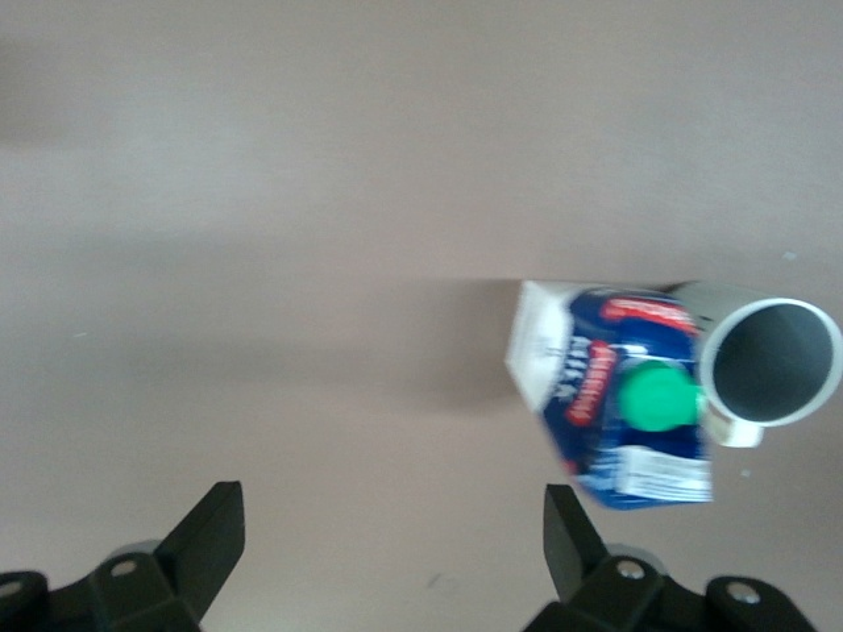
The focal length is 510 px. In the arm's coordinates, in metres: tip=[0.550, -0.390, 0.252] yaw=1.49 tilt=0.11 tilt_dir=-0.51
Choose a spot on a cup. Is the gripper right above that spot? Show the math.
Cup: at (768, 349)
Going straight down, the gripper lands at: (427, 339)
Gap right in the image ~ 0.248 m
Gap up in the image ~ 0.000 m
Image right, in the arm's axes = (cos(yaw), sin(yaw)) = (cos(1.49), sin(1.49)) = (0.081, 0.997)
Image up, in the arm's axes = (-sin(yaw), cos(yaw)) = (-0.997, 0.081)
Move = gap right * image right + gap up * image up = 0.248 * (0.081, 0.997) + 0.000 * (-0.997, 0.081) = (0.020, 0.247) m
Target = tip + move = (0.550, -0.390) + (0.020, 0.247) = (0.570, -0.143) m
Distance to move = sqrt(0.020**2 + 0.247**2) = 0.248 m
Lined up (within 0.02 m)? 0.248 >= 0.02, so no
